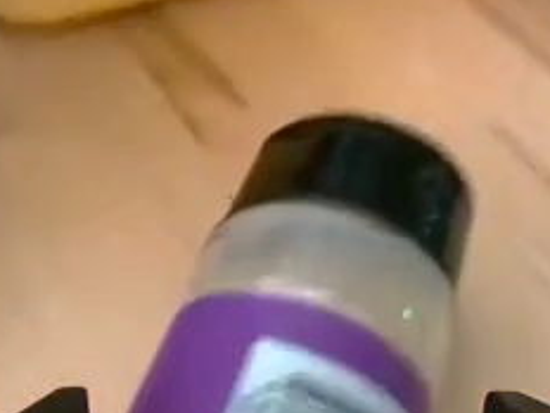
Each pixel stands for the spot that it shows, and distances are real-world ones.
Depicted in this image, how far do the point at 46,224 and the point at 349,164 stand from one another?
0.242ft

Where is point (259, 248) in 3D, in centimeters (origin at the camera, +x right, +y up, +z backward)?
(-0.3, -0.7, -11.9)

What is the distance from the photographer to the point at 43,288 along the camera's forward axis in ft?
0.51

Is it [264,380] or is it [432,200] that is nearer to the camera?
[264,380]

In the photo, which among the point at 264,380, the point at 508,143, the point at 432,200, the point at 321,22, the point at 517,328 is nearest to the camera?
the point at 264,380

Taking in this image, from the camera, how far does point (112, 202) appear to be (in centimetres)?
17.1

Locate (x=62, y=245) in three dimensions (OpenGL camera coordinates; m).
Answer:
(-0.046, -0.008, -0.163)

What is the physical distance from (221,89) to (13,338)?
0.08m

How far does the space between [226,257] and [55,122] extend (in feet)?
0.28

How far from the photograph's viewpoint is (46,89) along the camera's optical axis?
19.3 centimetres

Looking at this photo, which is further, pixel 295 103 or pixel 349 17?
pixel 349 17

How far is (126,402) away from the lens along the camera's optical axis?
0.14 metres

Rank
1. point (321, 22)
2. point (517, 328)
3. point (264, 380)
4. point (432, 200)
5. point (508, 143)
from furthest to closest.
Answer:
point (321, 22) → point (508, 143) → point (517, 328) → point (432, 200) → point (264, 380)

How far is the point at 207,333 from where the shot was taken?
4.31 inches

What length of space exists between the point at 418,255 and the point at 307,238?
1.9cm

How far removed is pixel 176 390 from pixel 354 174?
47 millimetres

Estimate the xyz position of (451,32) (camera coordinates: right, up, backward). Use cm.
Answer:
(4.5, 4.5, -21.1)

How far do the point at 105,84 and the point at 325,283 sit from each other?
0.10m

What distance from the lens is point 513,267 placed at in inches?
6.50

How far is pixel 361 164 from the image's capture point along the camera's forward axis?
130 mm

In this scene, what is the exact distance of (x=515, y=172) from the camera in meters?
0.18

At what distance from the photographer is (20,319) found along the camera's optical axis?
0.15m

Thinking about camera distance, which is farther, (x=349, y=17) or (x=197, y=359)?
(x=349, y=17)
